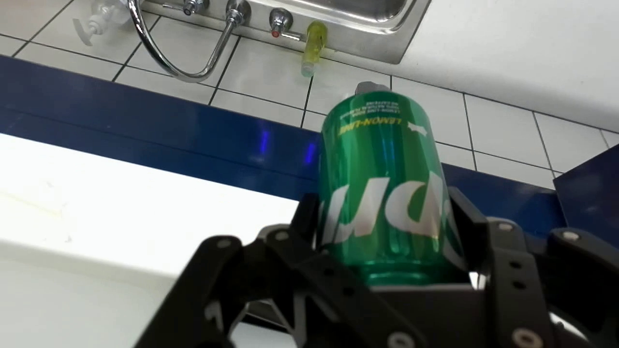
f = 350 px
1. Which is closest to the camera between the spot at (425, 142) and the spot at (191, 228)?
Closer: the spot at (425, 142)
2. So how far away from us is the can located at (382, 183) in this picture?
13.5 centimeters or so.
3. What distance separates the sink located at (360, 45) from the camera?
It's 87.5 centimeters away.
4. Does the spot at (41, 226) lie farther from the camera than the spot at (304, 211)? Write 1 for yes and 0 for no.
1
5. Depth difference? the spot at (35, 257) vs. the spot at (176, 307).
Roughly 37.3 centimeters farther from the camera.
